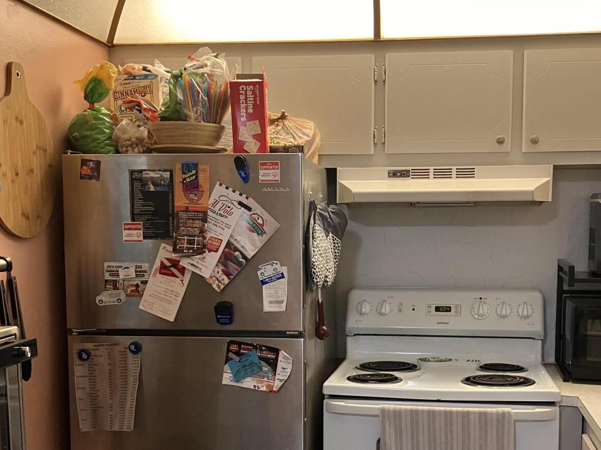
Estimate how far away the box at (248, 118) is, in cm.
263.8
